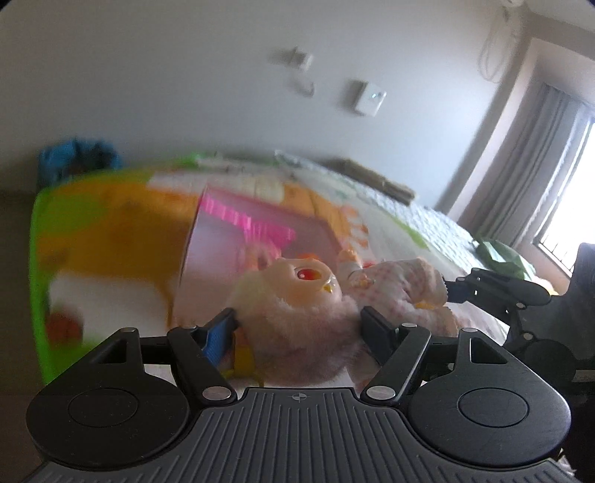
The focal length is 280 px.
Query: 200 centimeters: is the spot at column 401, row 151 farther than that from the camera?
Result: No.
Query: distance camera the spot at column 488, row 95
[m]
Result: Roughly 1.463 meters.
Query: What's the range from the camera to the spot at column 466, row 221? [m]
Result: Roughly 2.192 meters.
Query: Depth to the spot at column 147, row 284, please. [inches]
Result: Roughly 10.1 inches.
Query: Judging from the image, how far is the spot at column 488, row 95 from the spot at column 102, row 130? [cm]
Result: Roughly 234.8 centimeters.
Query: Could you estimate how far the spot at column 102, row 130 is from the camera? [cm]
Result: Roughly 82.9 centimeters.
